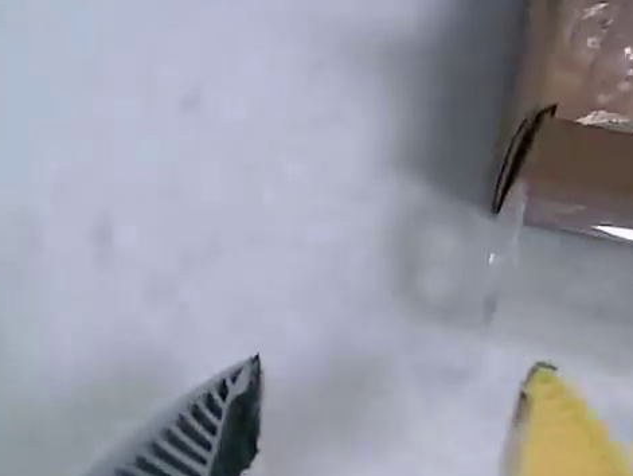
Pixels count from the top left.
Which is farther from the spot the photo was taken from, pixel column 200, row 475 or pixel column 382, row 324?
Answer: Pixel column 382, row 324
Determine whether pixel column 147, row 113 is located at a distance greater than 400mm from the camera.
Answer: No
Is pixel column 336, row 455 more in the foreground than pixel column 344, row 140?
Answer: Yes
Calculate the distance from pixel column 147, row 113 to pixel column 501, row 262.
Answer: 135mm
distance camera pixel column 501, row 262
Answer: 185mm
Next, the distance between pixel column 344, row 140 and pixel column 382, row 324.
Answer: 68mm
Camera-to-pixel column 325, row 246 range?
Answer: 191mm
